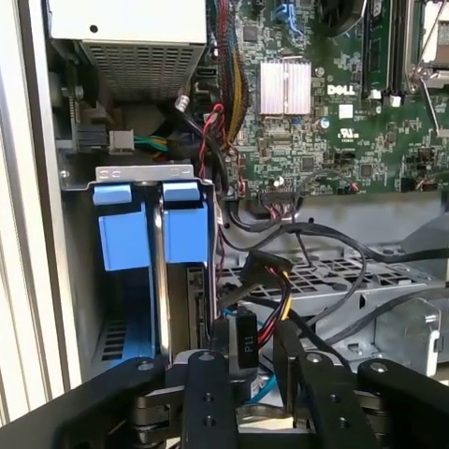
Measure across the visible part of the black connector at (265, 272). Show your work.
Actual size ≈ 1.7 cm
Edges: (262, 284), (271, 254)
Apparent size = √((271 − 262)² + (284 − 254)²) = 31 px
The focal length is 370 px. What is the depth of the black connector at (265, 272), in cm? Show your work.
Distance from the camera = focal length × actual size ÷ apparent size = 370 × 1.7 ÷ 31 = 20.3 cm
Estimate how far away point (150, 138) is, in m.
0.235
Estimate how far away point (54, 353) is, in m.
0.334
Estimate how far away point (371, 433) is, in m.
0.075
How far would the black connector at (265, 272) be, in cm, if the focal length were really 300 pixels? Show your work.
Distance from the camera = focal length × actual size ÷ apparent size = 300 × 1.7 ÷ 31 = 16.5 cm
